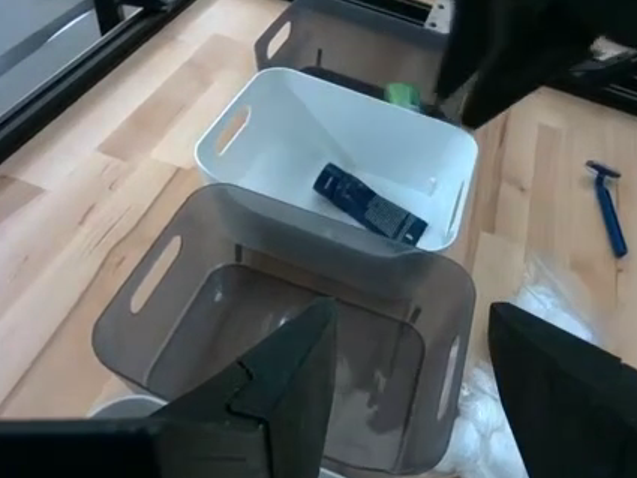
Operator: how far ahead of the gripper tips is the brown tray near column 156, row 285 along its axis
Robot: Around 6.9 inches.
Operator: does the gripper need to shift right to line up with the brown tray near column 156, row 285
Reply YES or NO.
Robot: NO.
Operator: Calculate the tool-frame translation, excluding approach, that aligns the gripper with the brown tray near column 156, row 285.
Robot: Left 5.6 inches, then down 3.0 inches.
